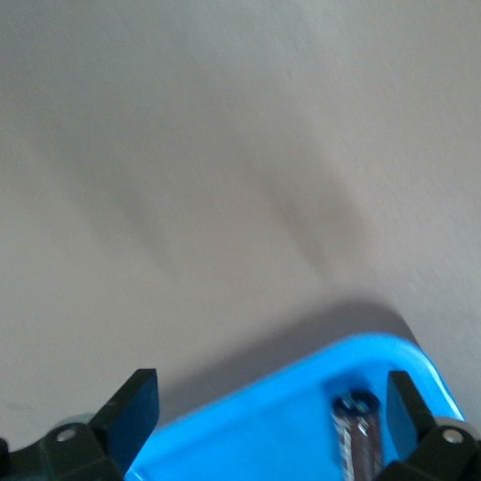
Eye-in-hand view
Question: By how much should the gripper move forward to bring its tips level with the capacitor? A rough figure will do. Tell me briefly.
Answer: Approximately 50 millimeters.

Question: By how much should the gripper move forward to bring its tips level with the tray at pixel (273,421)? A rough figure will do. Tell me briefly.
Answer: Approximately 83 millimeters.

Question: Tell me the horizontal and vertical moves to align the end effector with the capacitor. A rough figure will do. Tell me briefly.
Answer: That's 45 millimeters right and 47 millimeters down.

Question: Can you confirm the jaws are lined up with the tray to within 30 millimeters? (yes/no)
Answer: No

